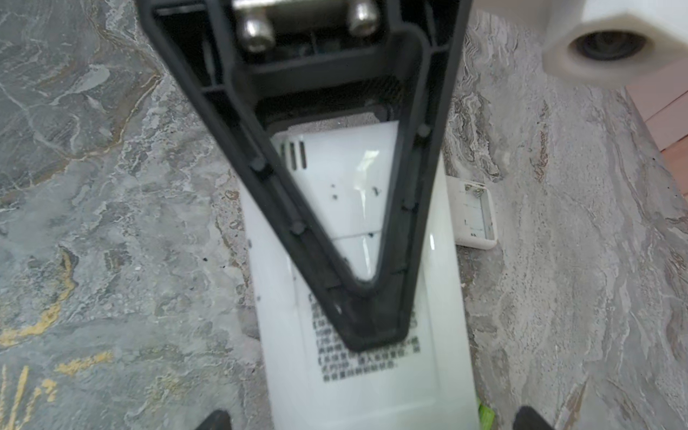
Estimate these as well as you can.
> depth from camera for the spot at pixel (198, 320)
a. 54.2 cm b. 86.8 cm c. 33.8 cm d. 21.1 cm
d
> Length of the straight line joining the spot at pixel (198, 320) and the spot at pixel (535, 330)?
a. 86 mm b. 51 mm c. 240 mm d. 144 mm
c
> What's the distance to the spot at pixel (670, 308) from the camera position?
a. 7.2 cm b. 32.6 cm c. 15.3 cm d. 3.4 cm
b
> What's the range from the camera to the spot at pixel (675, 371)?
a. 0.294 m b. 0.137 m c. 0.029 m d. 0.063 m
a
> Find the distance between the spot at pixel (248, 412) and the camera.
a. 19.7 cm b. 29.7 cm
a
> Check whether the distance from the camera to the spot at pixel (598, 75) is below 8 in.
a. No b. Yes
b
